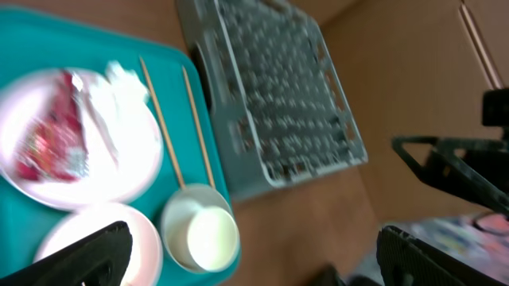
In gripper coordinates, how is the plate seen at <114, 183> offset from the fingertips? 0.187 m left, 0.125 m down, 0.212 m forward
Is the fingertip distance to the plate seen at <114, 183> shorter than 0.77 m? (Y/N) Y
